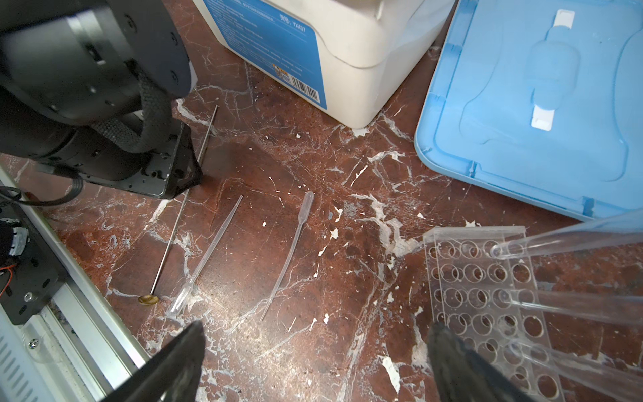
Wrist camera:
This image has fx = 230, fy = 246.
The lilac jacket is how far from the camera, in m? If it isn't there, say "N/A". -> N/A
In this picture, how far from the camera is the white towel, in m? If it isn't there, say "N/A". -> N/A
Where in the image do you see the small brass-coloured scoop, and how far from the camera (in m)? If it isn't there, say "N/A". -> <149, 299>, 0.262 m
